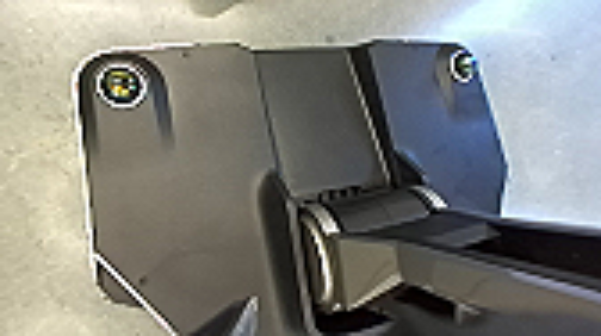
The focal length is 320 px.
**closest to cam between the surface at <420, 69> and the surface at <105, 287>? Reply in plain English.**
Between the surface at <420, 69> and the surface at <105, 287>, the lens is nearest to the surface at <105, 287>.

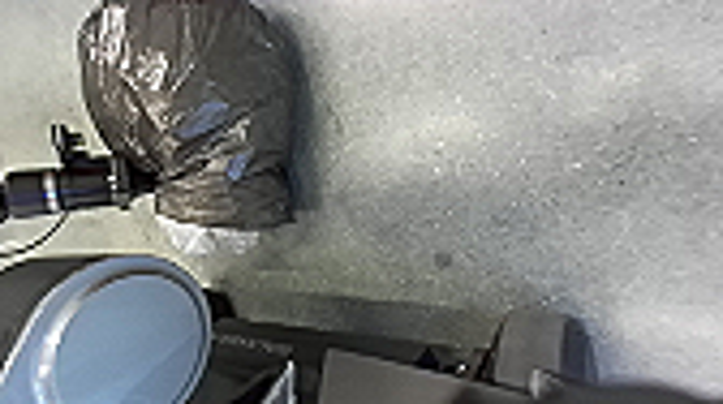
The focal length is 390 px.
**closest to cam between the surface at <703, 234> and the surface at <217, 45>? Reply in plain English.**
Between the surface at <703, 234> and the surface at <217, 45>, the lens is nearest to the surface at <703, 234>.

